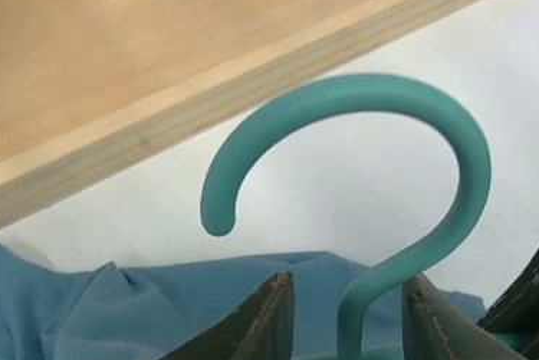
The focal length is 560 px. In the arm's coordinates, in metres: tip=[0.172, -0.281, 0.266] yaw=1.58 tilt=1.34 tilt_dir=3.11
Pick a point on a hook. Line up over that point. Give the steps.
Hook: at (316, 101)
Where the gripper would land: (345, 286)
Offset right in the image ~ -0.017 m
Offset up in the image ~ 0.004 m
Image right, in the arm's axes = (cos(yaw), sin(yaw)) = (cos(1.58), sin(1.58)) = (-0.009, 1.000)
Image up, in the arm's axes = (-sin(yaw), cos(yaw)) = (-1.000, -0.009)
Move = offset right * image right + offset up * image up = -0.017 * (-0.009, 1.000) + 0.004 * (-1.000, -0.009) = (-0.004, -0.017) m
Target = tip + move = (0.172, -0.281) + (-0.004, -0.017) = (0.168, -0.298) m
Distance to move = sqrt((-0.004)**2 + (-0.017)**2) = 0.017 m
Lined up before the move (within 0.02 m)? 0.017 < 0.02, so yes
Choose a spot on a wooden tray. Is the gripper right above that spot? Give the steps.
Wooden tray: at (71, 26)
Where the gripper would land: (345, 286)
Offset right in the image ~ -0.188 m
Offset up in the image ~ 0.291 m
Image right, in the arm's axes = (cos(yaw), sin(yaw)) = (cos(1.58), sin(1.58)) = (-0.009, 1.000)
Image up, in the arm's axes = (-sin(yaw), cos(yaw)) = (-1.000, -0.009)
Move = offset right * image right + offset up * image up = -0.188 * (-0.009, 1.000) + 0.291 * (-1.000, -0.009) = (-0.289, -0.191) m
Target = tip + move = (0.172, -0.281) + (-0.289, -0.191) = (-0.117, -0.472) m
Distance to move = sqrt((-0.289)**2 + (-0.191)**2) = 0.346 m
Lined up (within 0.02 m)? 0.346 >= 0.02, so no
